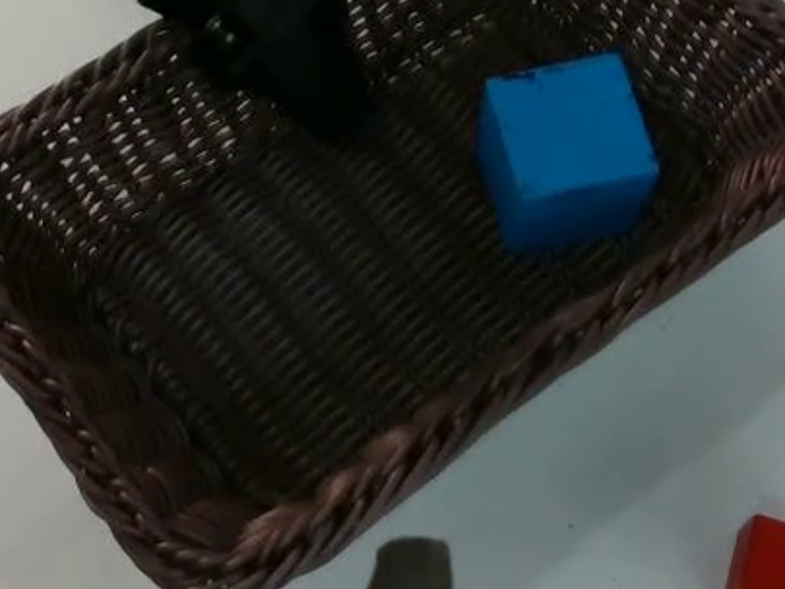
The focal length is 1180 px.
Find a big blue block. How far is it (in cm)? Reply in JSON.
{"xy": [565, 150], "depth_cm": 40.6}
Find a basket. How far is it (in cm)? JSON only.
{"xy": [254, 324], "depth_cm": 44.5}
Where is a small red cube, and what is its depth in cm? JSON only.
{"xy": [780, 578], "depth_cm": 38.3}
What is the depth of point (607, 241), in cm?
45.2
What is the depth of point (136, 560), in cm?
35.4
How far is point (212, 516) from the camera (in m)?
0.378
